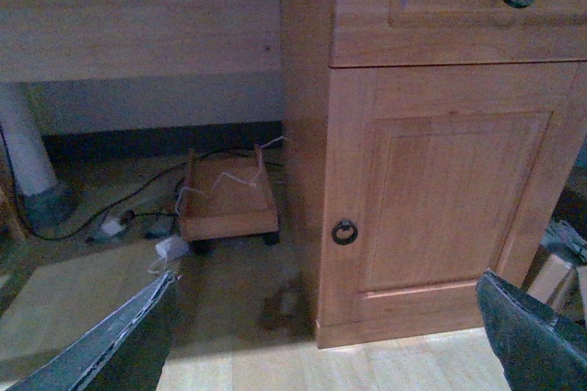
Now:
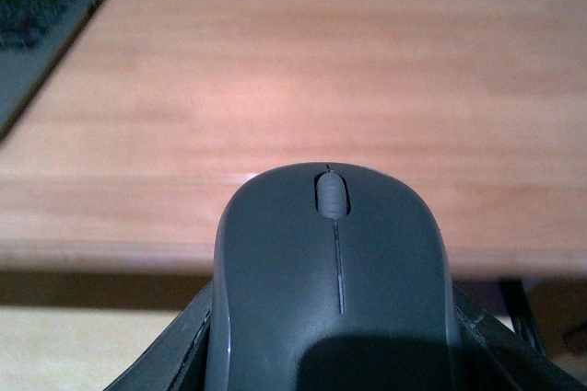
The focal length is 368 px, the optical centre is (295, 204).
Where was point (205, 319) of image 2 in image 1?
on the gripper
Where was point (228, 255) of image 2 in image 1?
moved
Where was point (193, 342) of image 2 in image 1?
on the gripper
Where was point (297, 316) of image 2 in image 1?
out of view
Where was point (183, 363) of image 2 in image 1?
on the gripper
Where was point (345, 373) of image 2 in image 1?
out of view
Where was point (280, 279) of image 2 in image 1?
out of view
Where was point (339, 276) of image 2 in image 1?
out of view
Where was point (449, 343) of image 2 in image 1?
on the gripper
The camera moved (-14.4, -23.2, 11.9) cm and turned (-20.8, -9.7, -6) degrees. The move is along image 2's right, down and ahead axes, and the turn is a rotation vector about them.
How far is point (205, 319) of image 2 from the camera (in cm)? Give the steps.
In image 1: it moves with the camera, so can't triangulate
Estimated depth ≈ 7.6 cm
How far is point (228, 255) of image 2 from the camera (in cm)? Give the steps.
In image 1: it moved, so can't triangulate
Estimated depth ≈ 8.0 cm
